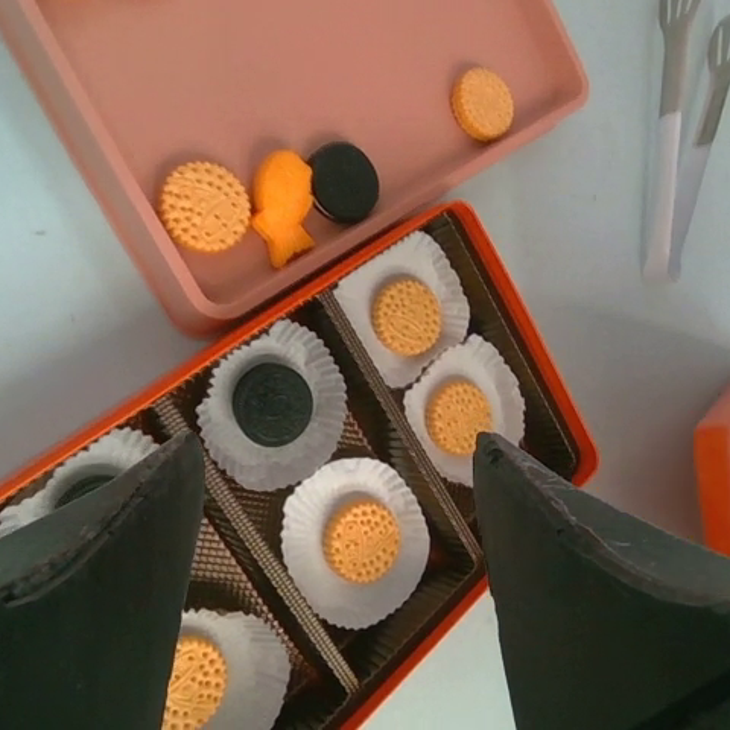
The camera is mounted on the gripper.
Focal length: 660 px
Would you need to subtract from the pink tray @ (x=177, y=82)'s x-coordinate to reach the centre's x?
no
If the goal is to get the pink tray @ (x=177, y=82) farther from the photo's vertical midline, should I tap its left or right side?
right
